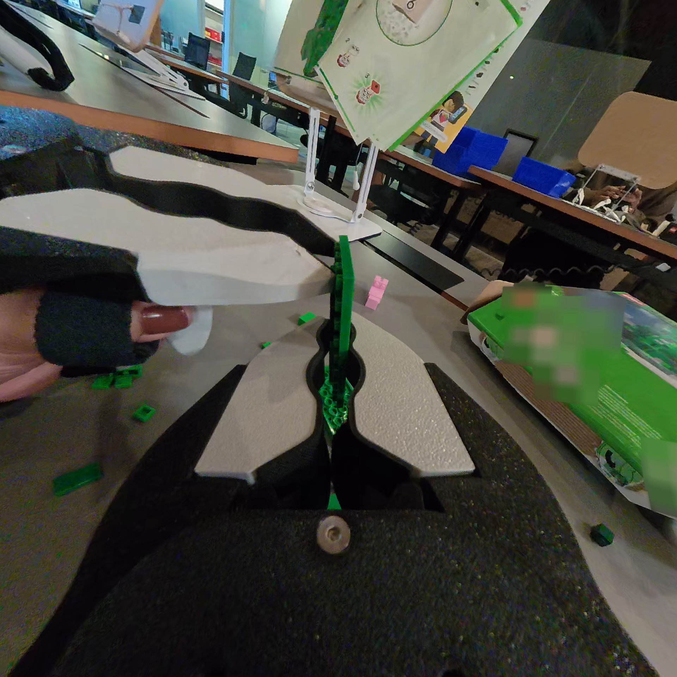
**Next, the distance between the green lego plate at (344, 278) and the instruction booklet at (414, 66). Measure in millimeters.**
401 millimetres

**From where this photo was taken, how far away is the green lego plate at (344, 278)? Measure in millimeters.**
84 millimetres

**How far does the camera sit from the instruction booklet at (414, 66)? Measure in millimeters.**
334 millimetres

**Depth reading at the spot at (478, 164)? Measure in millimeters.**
1595 millimetres

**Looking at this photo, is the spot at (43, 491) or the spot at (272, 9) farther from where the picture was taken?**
the spot at (272, 9)

